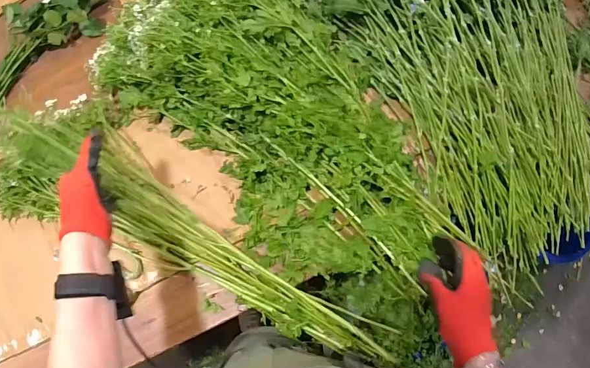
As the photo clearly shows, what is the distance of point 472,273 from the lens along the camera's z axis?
435 millimetres

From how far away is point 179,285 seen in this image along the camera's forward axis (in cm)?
60.2

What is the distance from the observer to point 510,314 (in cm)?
132.3

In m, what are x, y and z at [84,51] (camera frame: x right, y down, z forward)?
(-0.398, -0.289, 0.700)

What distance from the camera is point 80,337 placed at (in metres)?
0.328

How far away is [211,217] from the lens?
625 mm

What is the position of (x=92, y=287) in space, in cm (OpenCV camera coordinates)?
(-19.9, 9.9, 35.1)

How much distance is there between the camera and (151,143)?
2.091 feet

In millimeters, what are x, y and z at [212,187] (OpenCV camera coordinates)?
(-131, 4, 632)

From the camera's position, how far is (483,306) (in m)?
0.426

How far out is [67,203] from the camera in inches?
15.38

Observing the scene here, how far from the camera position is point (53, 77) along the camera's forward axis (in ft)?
2.239
